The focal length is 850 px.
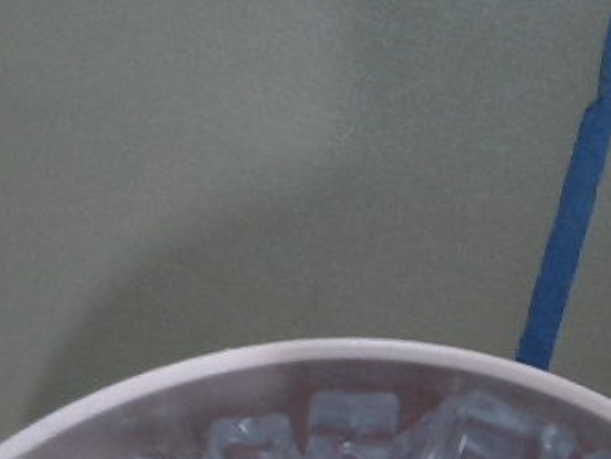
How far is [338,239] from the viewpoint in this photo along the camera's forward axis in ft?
0.789

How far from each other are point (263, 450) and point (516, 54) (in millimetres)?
133

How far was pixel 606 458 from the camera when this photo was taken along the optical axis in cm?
15.7

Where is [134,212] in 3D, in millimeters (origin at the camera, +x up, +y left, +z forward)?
(5, 47, 244)

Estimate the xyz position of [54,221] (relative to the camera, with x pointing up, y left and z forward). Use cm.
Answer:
(0.2, 7.0, 24.5)

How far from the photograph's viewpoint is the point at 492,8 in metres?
0.244

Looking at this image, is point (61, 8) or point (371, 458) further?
point (61, 8)

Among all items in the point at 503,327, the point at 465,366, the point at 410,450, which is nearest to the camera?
the point at 465,366

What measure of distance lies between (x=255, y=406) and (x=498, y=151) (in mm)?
110

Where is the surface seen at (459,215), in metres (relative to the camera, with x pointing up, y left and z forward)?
(0.004, -0.044, 0.240)

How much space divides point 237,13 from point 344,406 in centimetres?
12.4

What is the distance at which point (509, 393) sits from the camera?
152mm

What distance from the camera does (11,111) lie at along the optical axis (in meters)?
0.248

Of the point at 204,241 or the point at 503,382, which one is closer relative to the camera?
the point at 503,382

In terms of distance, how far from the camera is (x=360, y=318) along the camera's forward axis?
0.783ft

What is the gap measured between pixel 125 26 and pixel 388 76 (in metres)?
0.075

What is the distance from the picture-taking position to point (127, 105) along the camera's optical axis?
0.810 feet

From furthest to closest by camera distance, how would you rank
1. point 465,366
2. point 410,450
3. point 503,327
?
point 503,327 > point 410,450 > point 465,366

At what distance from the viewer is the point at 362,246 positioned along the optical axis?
0.240 meters

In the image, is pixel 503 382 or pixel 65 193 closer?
pixel 503 382

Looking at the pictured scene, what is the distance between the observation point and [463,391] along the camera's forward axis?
0.530 ft

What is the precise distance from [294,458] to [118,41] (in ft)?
0.425
